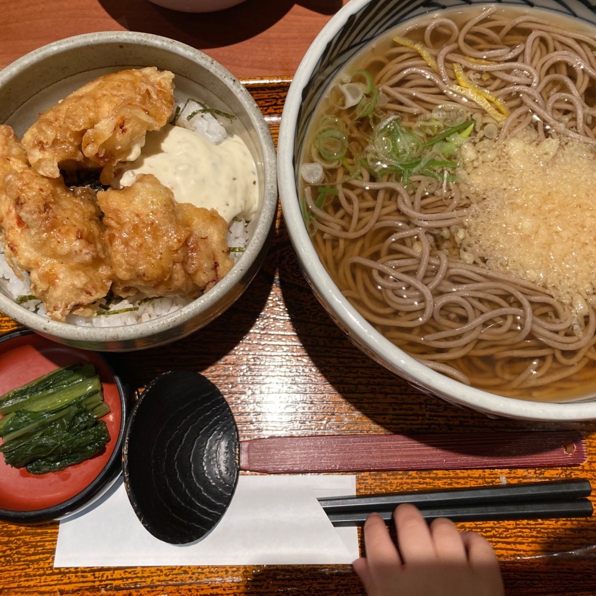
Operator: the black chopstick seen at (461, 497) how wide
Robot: 0.8cm
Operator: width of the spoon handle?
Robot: 1.7cm
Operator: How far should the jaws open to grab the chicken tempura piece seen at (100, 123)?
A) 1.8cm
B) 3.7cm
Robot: B)
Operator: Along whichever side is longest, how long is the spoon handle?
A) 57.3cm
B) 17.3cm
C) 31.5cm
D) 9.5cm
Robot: B)
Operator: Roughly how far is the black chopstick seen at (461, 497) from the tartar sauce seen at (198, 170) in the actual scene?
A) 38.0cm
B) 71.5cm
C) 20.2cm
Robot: C)
